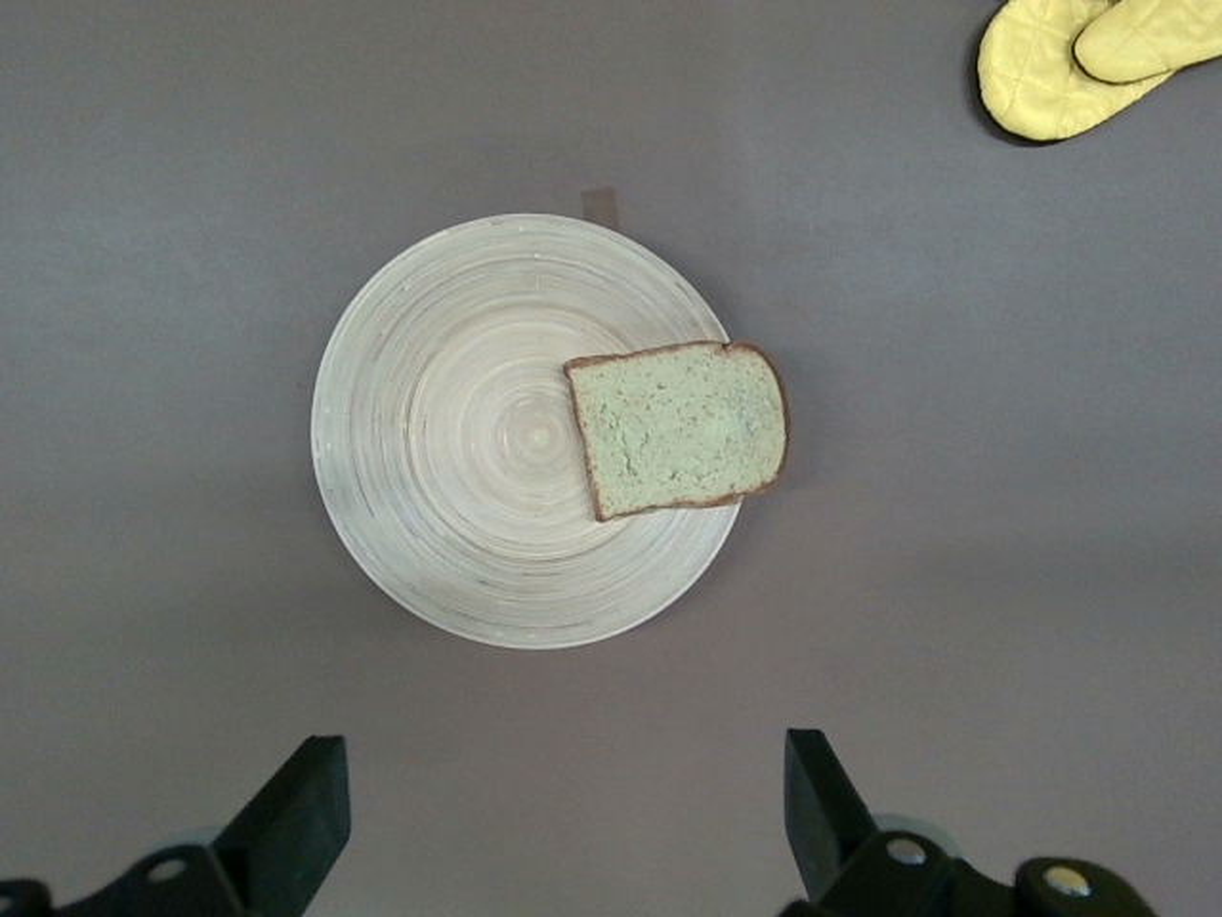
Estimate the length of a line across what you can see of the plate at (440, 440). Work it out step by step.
Actual size ≈ 30.3 cm
Edges: (505, 216), (538, 649)
Size in pixels = √((538 − 505)² + (649 − 216)²) = 434 px
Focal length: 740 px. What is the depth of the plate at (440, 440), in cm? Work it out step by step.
Distance from the camera = focal length × actual size / size in pixels = 740 × 30.3 / 434 = 51.7 cm
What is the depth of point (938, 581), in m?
0.557
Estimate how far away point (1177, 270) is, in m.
0.516
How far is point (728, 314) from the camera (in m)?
0.530
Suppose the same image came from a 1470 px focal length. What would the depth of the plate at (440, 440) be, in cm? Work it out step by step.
Distance from the camera = focal length × actual size / size in pixels = 1470 × 30.3 / 434 = 102.6 cm
